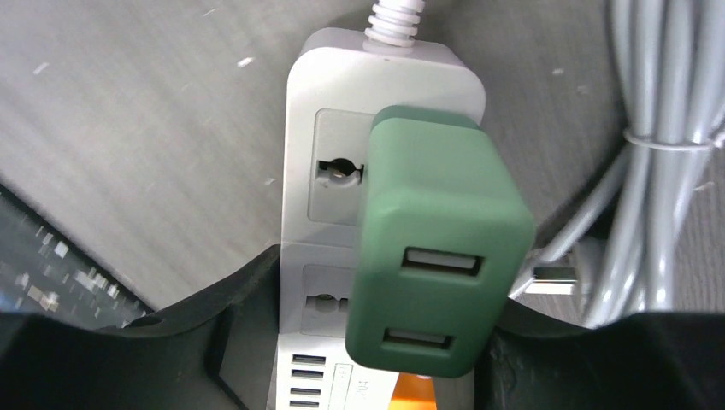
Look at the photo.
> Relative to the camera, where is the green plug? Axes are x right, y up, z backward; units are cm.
(1.5, -0.3, -6.2)
